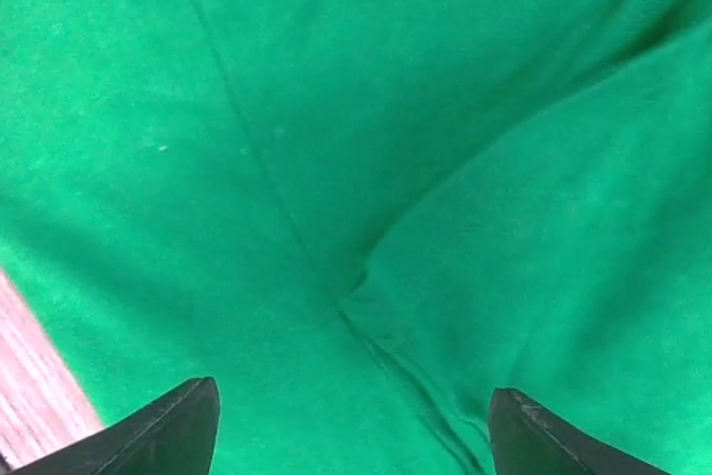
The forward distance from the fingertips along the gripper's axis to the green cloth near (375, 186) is 59 millimetres.
